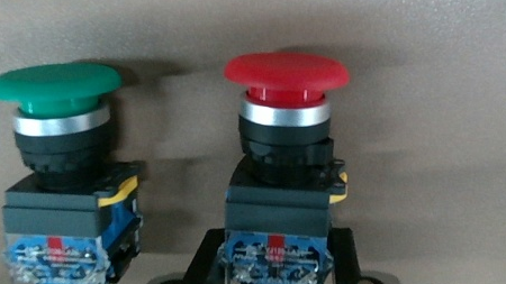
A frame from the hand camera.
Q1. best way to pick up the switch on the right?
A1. Close the jaws on the sides of its rigid body below the cap, and avoid pressing down on the cap.

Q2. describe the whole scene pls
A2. Two similar push button switches lie side by side on a plain greyish-beige surface, with the green-capped one at the left edge and the red-capped one near the middle. Each has a silver collar, a dark body and a blue contact block with a clear cover at the bottom. Black parts, likely the gripper's, show at the bottom edge around the red one, and the right side is empty.

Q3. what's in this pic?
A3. Two mushroom-head push button switches, one green and one red, on a plain greyish-beige surface.

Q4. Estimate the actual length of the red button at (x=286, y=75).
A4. 38 millimetres.

